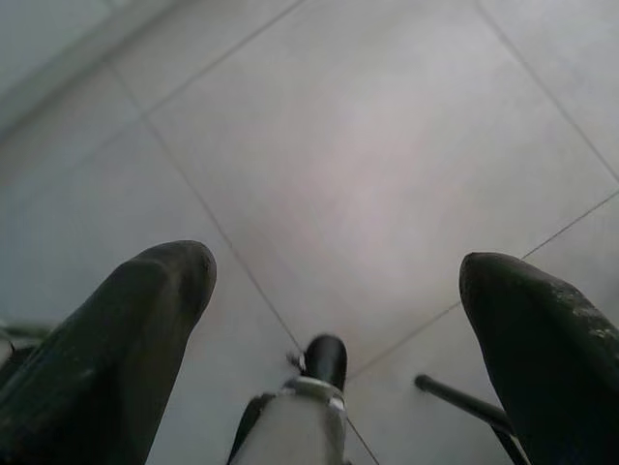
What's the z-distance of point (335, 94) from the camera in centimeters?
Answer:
~64.1 cm.
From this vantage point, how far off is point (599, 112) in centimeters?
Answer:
~61.8 cm.
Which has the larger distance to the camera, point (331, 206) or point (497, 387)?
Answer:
Point (331, 206).
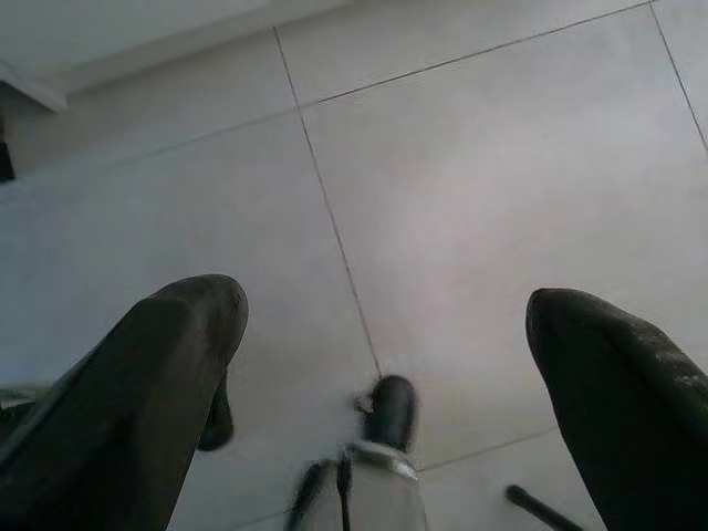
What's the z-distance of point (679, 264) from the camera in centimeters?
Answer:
~65.1 cm.
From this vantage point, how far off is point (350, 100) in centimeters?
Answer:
~67.0 cm.
